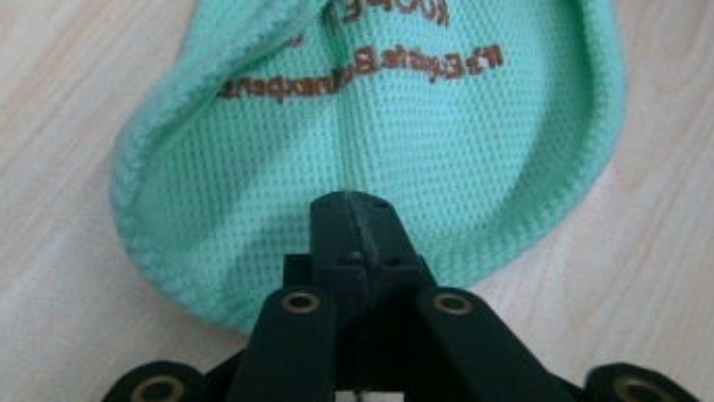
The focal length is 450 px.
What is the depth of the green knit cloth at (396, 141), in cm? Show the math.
Physical size ≈ 13.5 cm
Opposite edges: (117, 141), (615, 141)
Size in the image = 615 - 117 = 498 px
Distance from the camera = focal length · physical size / size in the image = 450 · 13.5 / 498 = 12.2 cm
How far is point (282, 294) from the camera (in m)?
0.07
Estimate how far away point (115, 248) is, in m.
0.11
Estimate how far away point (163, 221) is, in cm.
11.0
